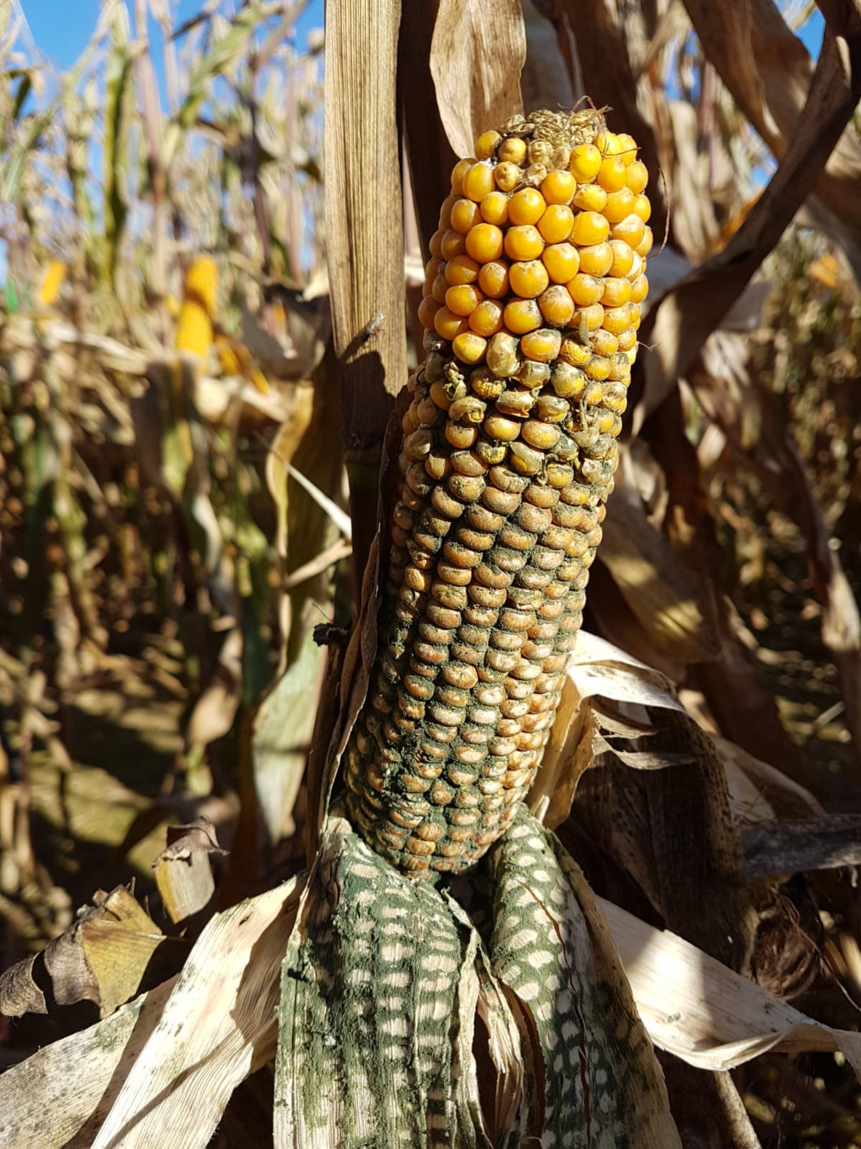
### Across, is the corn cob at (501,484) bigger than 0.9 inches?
yes

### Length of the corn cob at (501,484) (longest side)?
My estimate is 17.5 centimetres.

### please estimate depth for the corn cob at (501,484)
It's roughly 21.0 centimetres from the lens.

